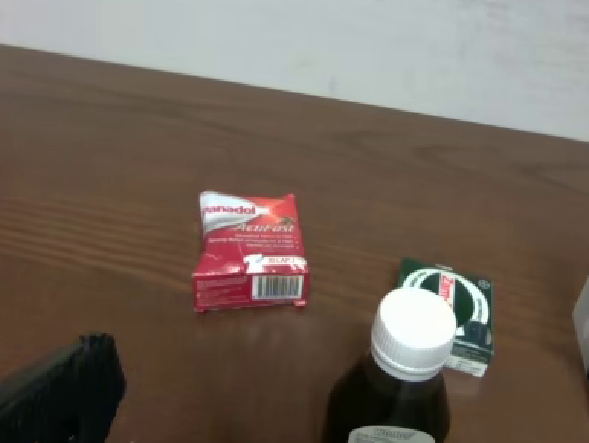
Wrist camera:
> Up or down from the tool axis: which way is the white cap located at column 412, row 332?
Down
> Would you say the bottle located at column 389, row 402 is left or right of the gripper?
Right
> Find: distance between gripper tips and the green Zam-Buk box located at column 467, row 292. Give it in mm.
About 238 mm
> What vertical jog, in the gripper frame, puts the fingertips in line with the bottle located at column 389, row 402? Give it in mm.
Down by 85 mm
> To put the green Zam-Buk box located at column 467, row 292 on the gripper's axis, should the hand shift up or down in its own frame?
Down
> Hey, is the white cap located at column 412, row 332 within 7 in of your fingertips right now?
Yes
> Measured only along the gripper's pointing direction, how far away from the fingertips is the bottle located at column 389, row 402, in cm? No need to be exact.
About 6 cm
